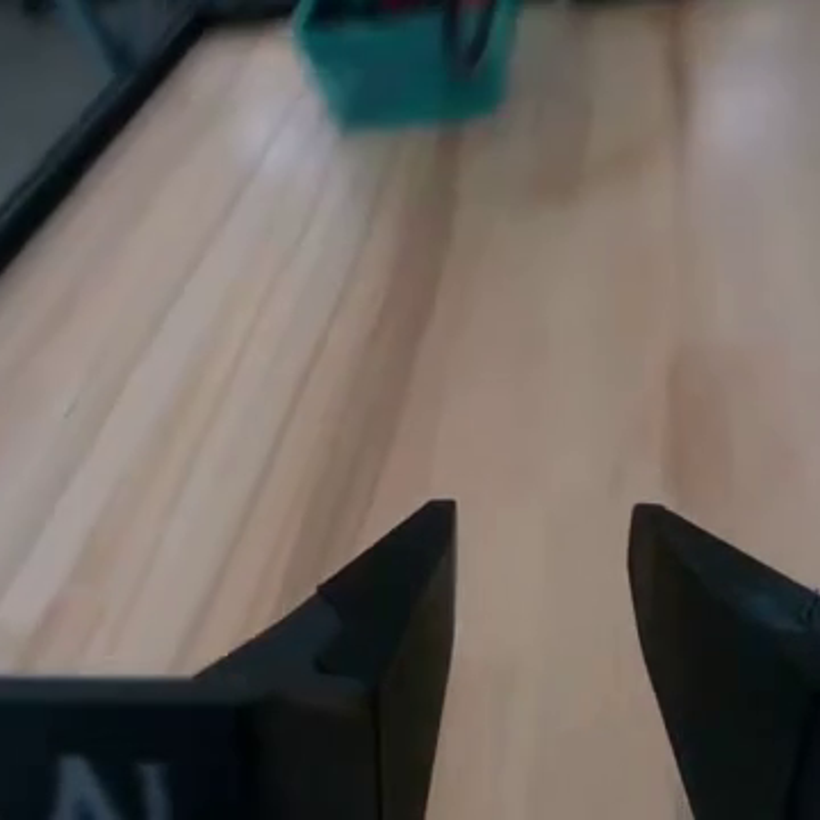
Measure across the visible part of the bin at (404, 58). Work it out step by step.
Physical size ≈ 12.1 cm
Edge pixels: (310, 64), (509, 64)
Size in the image = 509 - 310 = 199 px
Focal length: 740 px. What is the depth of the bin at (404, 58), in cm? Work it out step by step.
Depth = focal length × physical size / size in the image = 740 × 12.1 / 199 = 45.0 cm
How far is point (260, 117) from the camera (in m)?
0.511
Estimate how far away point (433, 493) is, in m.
0.285
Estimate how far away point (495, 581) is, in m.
0.257
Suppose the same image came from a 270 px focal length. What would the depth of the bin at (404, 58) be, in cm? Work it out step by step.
Depth = focal length × physical size / size in the image = 270 × 12.1 / 199 = 16.4 cm
